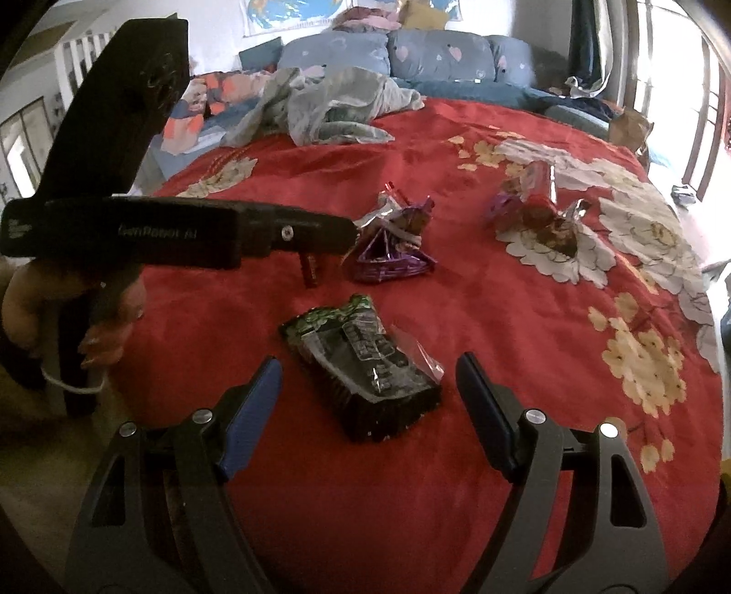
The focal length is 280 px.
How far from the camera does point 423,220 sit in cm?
18.3

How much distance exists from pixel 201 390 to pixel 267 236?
0.311ft

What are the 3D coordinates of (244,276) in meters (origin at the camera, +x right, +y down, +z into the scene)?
(-0.085, -0.010, 0.184)

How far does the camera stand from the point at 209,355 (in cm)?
14.2

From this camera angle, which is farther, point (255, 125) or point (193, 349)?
point (255, 125)

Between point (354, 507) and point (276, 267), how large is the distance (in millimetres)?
153

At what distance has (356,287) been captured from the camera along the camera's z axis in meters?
0.169

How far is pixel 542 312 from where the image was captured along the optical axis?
0.470 ft

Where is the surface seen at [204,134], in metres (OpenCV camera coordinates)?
(-1.198, -1.156, 1.602)

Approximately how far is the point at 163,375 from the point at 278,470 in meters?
0.094

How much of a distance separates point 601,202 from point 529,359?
229 millimetres

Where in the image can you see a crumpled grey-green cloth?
(329, 105)

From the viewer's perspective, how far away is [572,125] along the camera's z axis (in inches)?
46.01

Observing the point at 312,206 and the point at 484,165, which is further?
the point at 484,165

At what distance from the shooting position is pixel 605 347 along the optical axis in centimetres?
11.9

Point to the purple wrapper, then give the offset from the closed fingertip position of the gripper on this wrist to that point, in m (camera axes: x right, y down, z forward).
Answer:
[393, 251], offset (0.016, -0.061, 0.047)

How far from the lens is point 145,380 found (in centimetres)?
13.0

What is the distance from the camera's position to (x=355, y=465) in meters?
0.102

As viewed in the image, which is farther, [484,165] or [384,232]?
[484,165]
